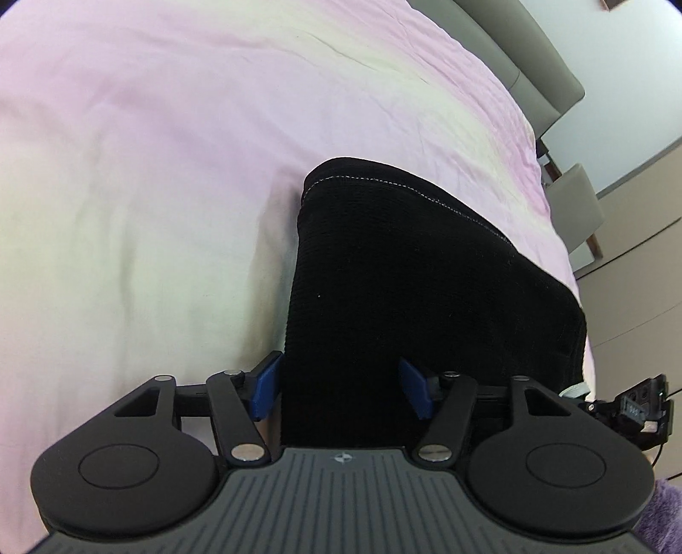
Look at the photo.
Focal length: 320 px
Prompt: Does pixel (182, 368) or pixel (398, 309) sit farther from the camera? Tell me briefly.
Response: My answer is pixel (398, 309).

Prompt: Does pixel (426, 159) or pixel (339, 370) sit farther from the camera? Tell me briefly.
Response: My answer is pixel (426, 159).

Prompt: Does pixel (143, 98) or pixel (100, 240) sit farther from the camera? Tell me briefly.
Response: My answer is pixel (143, 98).

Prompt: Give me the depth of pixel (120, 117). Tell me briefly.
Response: Somewhere near 0.123 metres.

